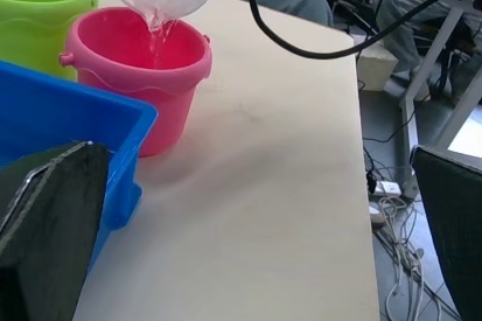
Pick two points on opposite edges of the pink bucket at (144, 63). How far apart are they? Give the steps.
Actual size ≈ 10.3 cm
Edge pixels: (97, 9), (188, 113)
Size in pixels = √((188 − 97)² + (113 − 9)²) = 138 px
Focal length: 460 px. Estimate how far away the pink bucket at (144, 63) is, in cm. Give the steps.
Distance = focal length × actual size / size in pixels = 460 × 10.3 / 138 = 34.3 cm
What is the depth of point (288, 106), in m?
0.474
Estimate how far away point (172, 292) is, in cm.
26.7
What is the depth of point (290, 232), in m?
0.332
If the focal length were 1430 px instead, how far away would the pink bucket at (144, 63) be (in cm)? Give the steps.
Distance = focal length × actual size / size in pixels = 1430 × 10.3 / 138 = 106.7 cm
